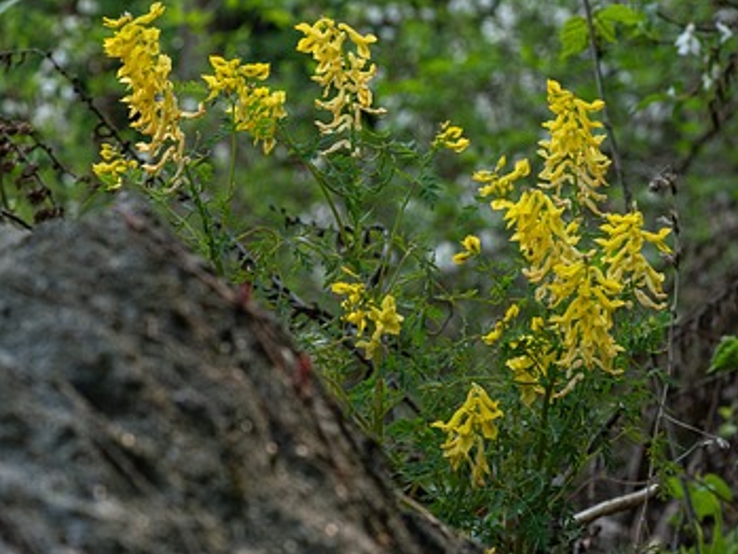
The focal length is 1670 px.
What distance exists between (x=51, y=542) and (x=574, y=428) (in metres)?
1.12

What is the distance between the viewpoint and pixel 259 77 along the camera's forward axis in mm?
2544

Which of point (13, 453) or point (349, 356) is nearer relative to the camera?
point (13, 453)

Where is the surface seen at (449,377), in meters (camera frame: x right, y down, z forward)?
(0.12, 0.15, 2.45)

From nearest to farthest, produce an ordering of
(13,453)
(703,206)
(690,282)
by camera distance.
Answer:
(13,453) → (690,282) → (703,206)

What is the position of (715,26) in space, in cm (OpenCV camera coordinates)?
(89, -64, 430)

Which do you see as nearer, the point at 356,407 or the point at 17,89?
the point at 356,407

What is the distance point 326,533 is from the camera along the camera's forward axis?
1.69 m

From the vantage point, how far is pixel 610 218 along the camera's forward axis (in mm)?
2371

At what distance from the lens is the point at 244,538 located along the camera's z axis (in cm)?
162

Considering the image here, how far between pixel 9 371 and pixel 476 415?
0.93 metres

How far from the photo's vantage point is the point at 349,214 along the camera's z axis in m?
2.48

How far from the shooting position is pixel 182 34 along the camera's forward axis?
11.2 metres

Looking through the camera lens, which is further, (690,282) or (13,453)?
(690,282)

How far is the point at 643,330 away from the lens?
2.38 metres

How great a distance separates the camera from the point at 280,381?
73.3 inches

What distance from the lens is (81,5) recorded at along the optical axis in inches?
383

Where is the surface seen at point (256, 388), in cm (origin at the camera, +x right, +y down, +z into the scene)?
(-12, 12, 181)

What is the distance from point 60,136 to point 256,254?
5.76 m

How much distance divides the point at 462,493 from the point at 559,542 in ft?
0.60

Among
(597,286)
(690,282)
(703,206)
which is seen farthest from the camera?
(703,206)

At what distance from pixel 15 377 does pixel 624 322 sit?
3.56 feet

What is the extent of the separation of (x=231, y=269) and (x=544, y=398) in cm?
52
